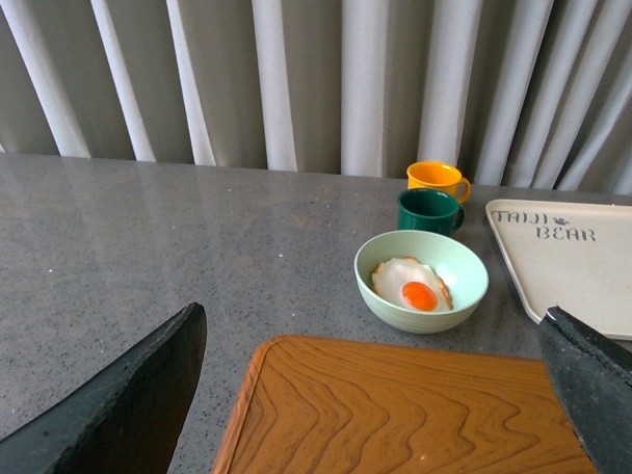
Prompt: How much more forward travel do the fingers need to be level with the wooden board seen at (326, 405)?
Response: 5.2 inches in the pointing direction.

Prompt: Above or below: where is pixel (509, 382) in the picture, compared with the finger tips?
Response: Pixel (509, 382) appears below the finger tips in the picture.

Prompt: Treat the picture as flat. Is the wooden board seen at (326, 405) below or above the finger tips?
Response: The wooden board seen at (326, 405) appears below the finger tips in the picture.

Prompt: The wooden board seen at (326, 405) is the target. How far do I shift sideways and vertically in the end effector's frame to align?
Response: It's 0.5 inches left and 8.2 inches down.

